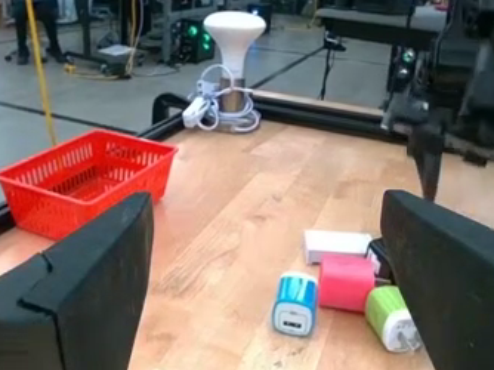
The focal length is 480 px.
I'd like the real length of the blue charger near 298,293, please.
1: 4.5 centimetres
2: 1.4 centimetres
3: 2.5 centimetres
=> 1: 4.5 centimetres
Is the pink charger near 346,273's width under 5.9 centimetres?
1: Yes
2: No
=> 1: Yes
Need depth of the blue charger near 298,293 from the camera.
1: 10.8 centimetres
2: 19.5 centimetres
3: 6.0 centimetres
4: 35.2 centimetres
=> 4: 35.2 centimetres
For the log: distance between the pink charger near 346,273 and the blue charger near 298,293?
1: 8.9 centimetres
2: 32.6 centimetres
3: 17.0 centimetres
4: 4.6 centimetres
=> 4: 4.6 centimetres
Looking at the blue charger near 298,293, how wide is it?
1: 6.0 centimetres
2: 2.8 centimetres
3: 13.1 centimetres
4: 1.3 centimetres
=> 2: 2.8 centimetres
